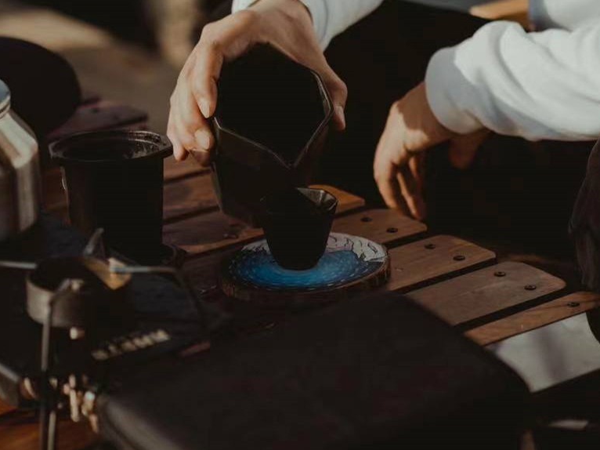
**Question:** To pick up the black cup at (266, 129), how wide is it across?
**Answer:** 0.3 ft

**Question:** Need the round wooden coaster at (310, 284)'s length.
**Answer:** 0.4 ft

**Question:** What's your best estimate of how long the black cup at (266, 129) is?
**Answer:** 0.4 ft

